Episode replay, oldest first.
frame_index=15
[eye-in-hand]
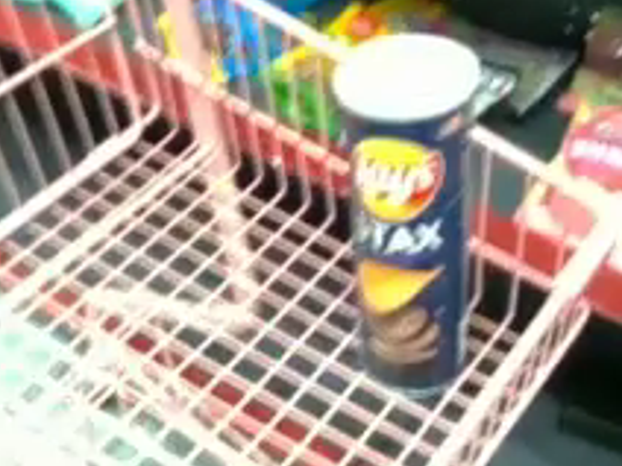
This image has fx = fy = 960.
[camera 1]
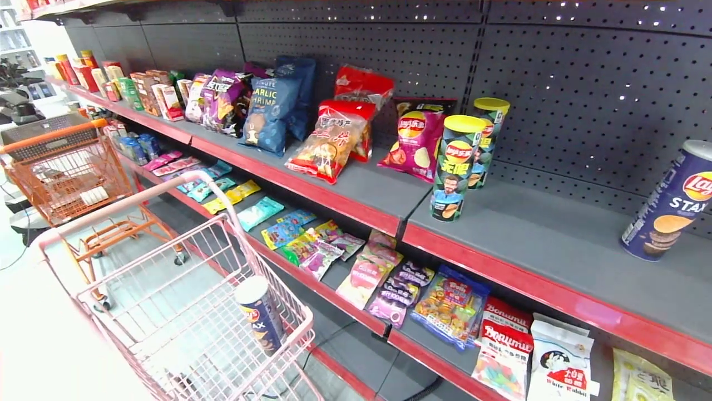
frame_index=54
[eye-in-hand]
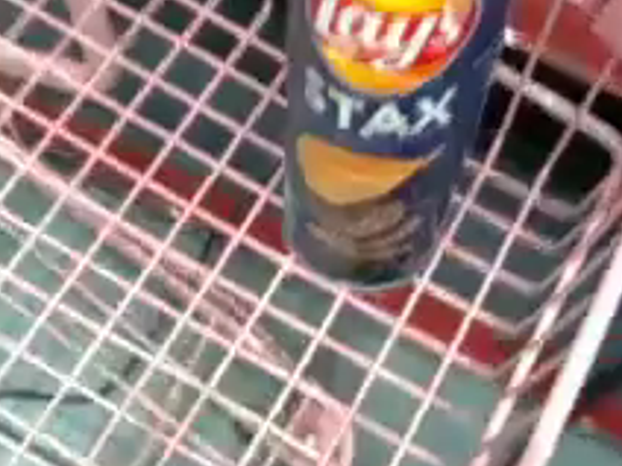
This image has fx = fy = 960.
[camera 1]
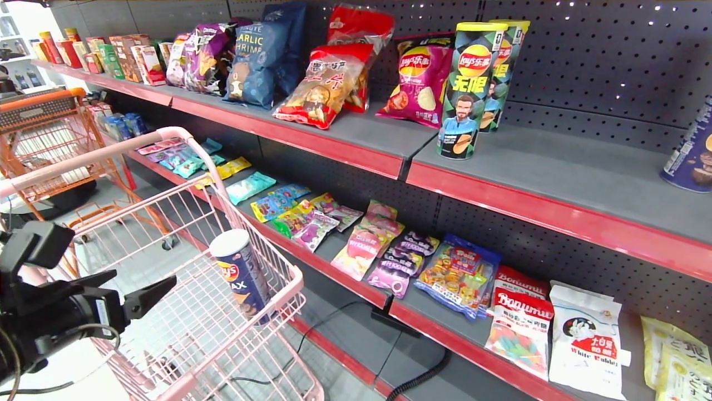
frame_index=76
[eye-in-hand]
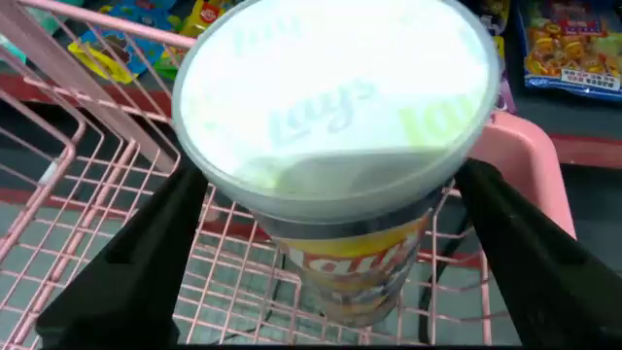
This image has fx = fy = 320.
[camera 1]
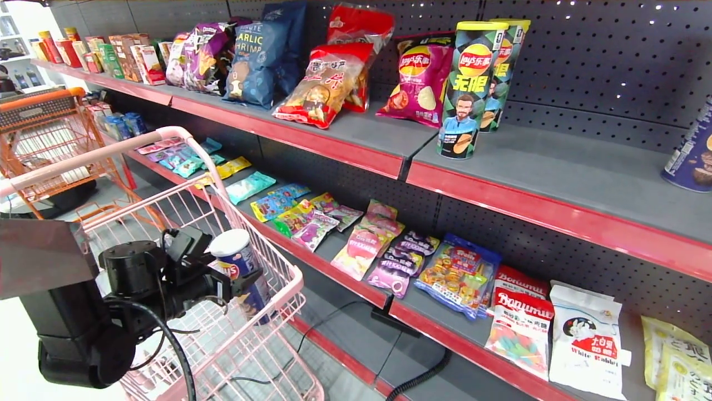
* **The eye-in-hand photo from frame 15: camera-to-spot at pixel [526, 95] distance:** 92.8 centimeters
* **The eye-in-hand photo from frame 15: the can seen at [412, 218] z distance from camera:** 48.2 centimeters
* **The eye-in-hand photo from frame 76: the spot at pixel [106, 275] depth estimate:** 7.5 centimeters
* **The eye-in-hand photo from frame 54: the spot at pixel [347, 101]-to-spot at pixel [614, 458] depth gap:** 71.0 centimeters
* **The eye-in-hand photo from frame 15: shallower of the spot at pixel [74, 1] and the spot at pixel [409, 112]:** the spot at pixel [409, 112]
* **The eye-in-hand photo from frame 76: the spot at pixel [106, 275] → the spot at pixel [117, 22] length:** 17.7 centimeters
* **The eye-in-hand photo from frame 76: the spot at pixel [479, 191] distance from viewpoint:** 11.2 centimeters
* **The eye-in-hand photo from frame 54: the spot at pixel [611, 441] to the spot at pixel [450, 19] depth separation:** 70.9 centimeters
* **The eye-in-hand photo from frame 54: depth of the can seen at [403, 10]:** 23.7 centimeters
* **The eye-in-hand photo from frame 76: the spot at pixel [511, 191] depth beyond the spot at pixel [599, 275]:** 2.8 centimeters
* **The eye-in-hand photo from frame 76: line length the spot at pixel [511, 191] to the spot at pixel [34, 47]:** 33.3 centimeters
